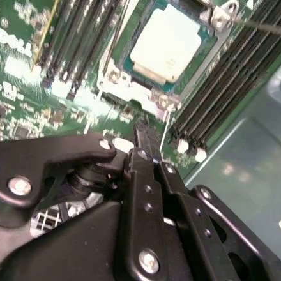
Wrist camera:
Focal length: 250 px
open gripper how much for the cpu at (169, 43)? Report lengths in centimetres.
Roughly 4 centimetres.
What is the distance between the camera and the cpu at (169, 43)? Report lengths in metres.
Roughly 0.18 metres.
